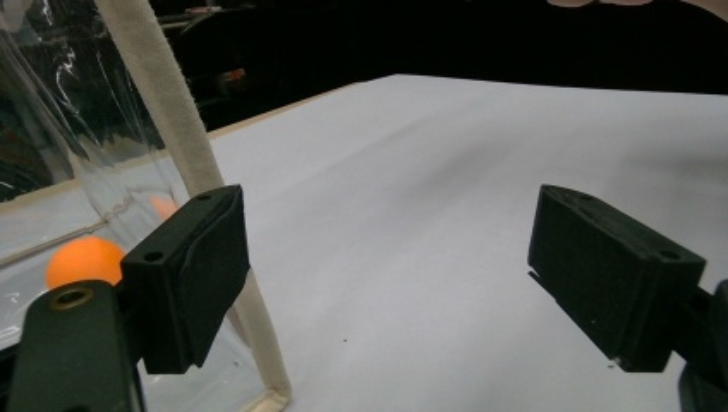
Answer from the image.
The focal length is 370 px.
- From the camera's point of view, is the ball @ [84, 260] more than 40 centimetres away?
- Nope
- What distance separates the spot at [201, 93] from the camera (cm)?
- 119.3 centimetres
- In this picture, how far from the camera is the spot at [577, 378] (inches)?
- 6.3 inches
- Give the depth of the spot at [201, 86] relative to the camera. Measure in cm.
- 118.1 centimetres
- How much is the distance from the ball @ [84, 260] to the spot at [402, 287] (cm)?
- 17.9 centimetres
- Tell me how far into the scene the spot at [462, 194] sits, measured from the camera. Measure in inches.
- 12.0 inches
